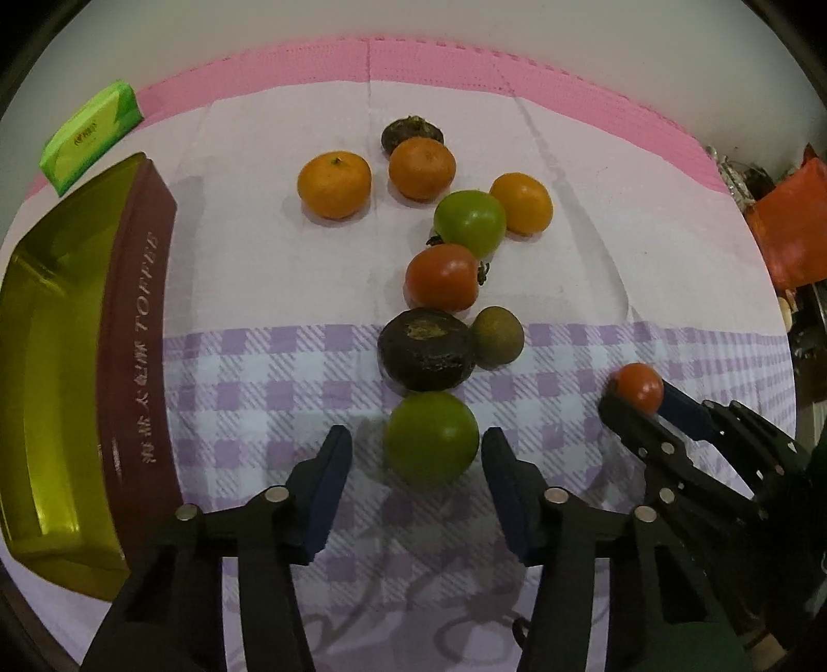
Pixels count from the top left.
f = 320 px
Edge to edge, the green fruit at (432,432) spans 34 mm.
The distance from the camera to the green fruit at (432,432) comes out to 105 mm.
